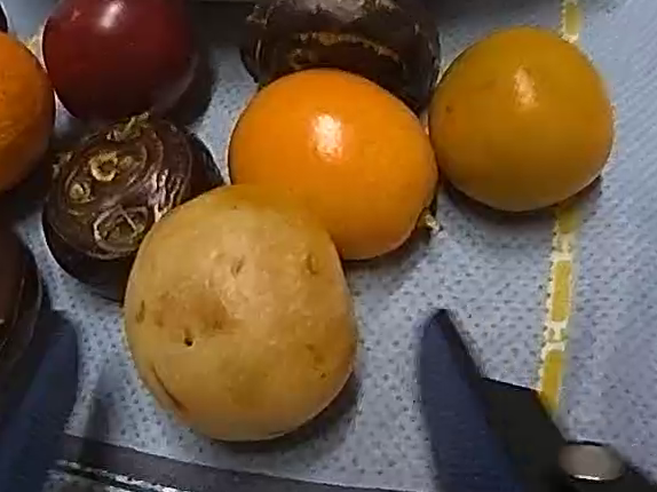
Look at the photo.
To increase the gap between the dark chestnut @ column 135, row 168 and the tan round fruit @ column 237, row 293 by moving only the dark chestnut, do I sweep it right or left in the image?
Left
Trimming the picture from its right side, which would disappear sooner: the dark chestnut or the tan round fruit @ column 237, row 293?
The tan round fruit
